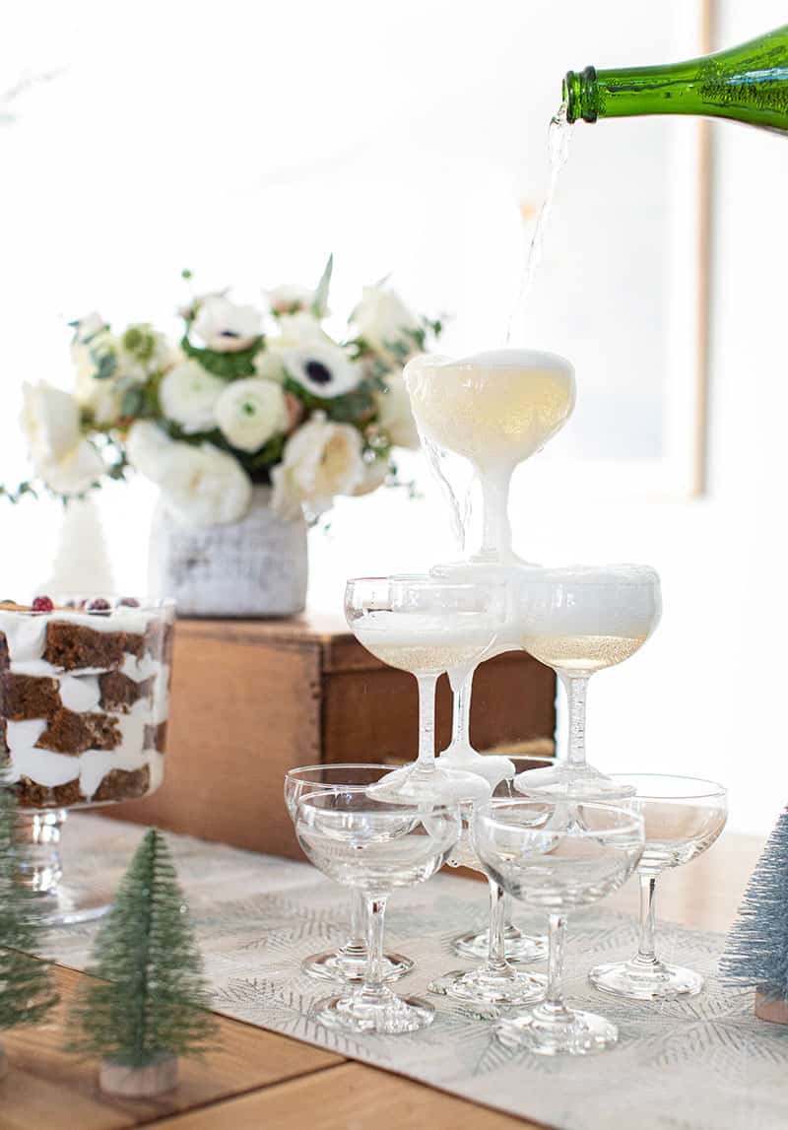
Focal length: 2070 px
Measured across, the stone textured vase at column 231, row 564 comes to 0.13 m.
The maximum extent of the white flower bouquet is roughly 0.35 m.
Size-wise, of the glass stemware cluster and the teal bottle brush tree at column 144, row 982, the bigger one is the glass stemware cluster.
